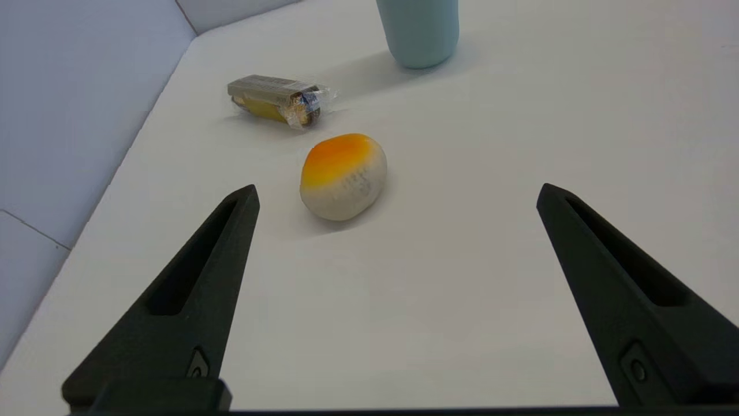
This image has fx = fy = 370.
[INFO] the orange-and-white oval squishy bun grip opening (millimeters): 58
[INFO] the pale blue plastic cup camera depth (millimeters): 321
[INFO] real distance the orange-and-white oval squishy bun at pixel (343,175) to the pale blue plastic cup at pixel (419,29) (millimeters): 169
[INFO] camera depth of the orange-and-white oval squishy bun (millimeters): 239
